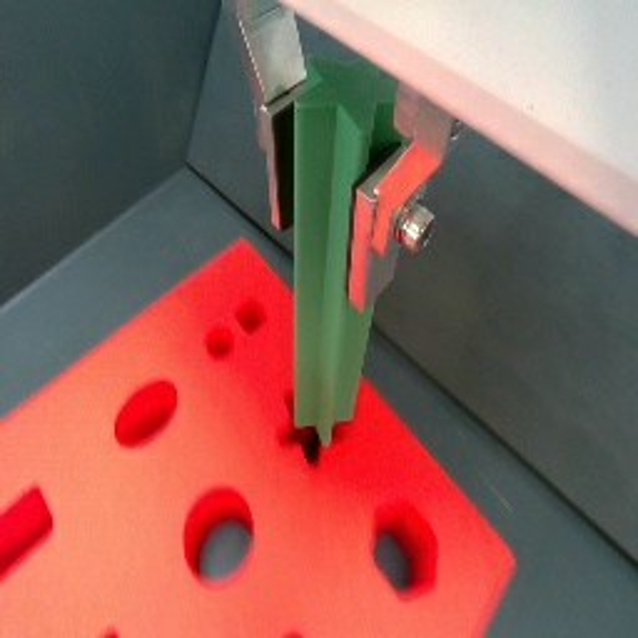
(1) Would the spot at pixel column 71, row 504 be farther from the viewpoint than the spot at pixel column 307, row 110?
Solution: Yes
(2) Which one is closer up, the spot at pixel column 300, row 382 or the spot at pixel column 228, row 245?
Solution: The spot at pixel column 300, row 382
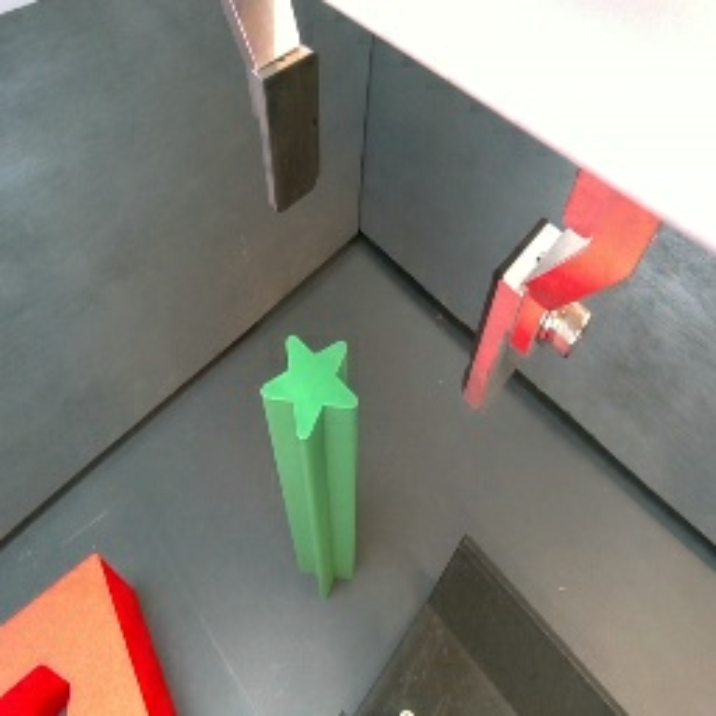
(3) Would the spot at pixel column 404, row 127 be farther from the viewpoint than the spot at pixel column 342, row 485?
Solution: Yes
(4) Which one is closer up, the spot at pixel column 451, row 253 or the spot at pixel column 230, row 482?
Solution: The spot at pixel column 230, row 482
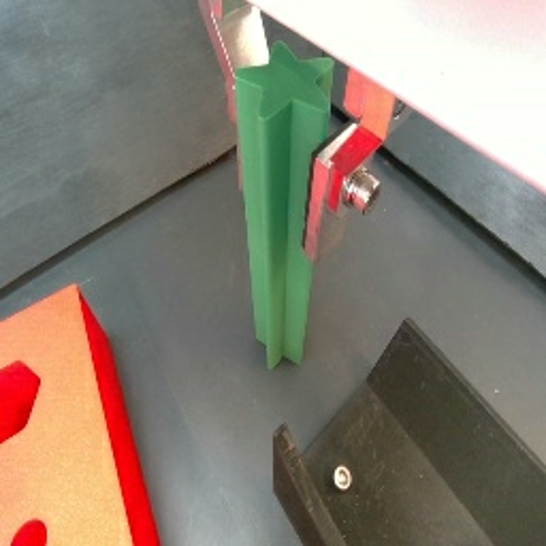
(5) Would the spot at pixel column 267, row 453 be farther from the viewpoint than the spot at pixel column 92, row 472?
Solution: Yes
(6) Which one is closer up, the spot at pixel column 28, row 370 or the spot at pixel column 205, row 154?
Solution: The spot at pixel column 28, row 370
